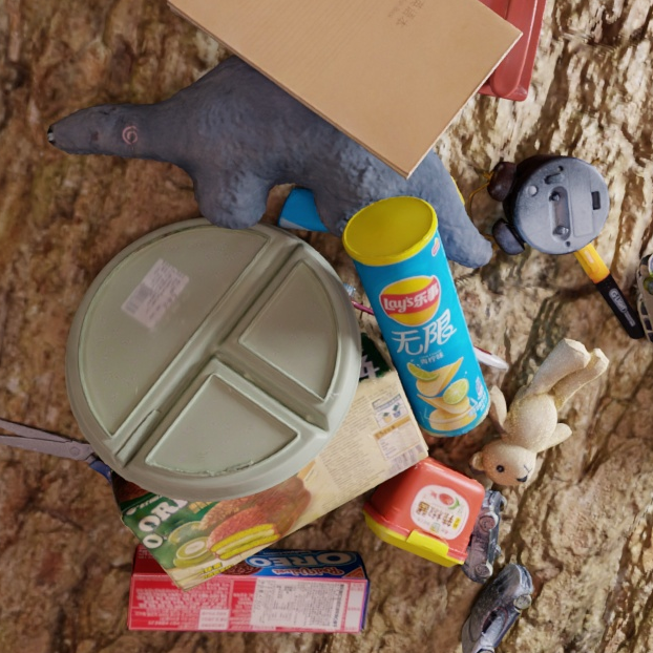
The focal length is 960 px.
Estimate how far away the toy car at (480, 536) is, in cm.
90.3
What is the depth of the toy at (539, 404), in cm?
86.3
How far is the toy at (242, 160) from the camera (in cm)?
73.9
